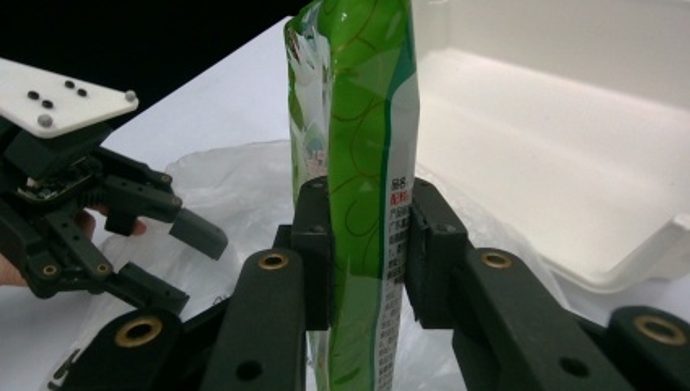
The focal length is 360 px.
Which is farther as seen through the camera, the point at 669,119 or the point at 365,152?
the point at 669,119

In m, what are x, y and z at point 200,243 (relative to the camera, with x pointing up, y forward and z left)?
(-0.035, 0.253, 0.103)

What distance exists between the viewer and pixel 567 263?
9.09 inches

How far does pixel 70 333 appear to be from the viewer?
0.959 feet

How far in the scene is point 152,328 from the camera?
59mm

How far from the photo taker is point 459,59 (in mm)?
392

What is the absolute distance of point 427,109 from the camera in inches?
14.00

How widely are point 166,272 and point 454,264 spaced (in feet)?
0.94

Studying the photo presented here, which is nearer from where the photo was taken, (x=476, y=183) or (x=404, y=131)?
(x=404, y=131)

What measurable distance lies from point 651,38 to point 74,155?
16.06 inches

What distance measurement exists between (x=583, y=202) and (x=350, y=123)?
0.837 ft

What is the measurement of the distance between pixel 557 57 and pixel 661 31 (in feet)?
0.25

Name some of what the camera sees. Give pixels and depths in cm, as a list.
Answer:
- green packet (358, 162): 7.4 cm

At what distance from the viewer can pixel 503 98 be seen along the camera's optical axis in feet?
1.12

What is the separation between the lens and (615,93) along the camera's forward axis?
0.31 metres

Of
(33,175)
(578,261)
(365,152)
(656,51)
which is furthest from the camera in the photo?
(656,51)

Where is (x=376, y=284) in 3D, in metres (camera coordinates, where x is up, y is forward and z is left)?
(-0.022, 0.086, -0.008)

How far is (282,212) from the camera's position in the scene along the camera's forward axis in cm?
31.6
